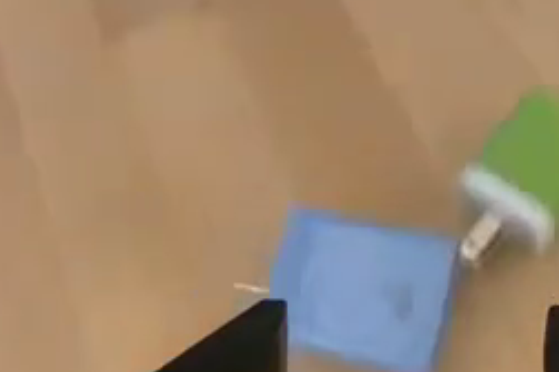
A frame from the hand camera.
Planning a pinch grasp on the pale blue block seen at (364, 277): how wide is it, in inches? 2.2 in
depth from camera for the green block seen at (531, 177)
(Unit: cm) 21.6 cm
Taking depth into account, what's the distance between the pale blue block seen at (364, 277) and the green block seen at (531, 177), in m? 0.059 m
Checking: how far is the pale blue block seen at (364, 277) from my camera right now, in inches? 8.8 in
